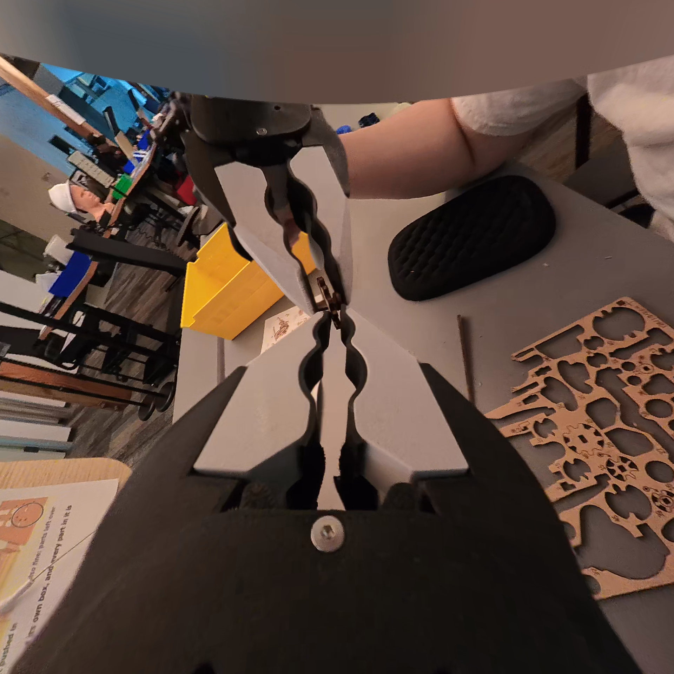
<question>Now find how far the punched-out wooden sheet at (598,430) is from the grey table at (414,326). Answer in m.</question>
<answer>They're about 0.189m apart.</answer>
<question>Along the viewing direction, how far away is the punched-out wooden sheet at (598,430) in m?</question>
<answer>About 0.214m from the camera.</answer>
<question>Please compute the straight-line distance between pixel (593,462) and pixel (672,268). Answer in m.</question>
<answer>roughly 0.171m</answer>
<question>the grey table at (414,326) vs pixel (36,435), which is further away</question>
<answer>Pixel (36,435) is the more distant one.</answer>
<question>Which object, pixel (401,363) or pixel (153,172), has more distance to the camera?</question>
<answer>Pixel (153,172), I'd say.</answer>
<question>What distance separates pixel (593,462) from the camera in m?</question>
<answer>The camera is 0.208m from pixel (593,462).</answer>
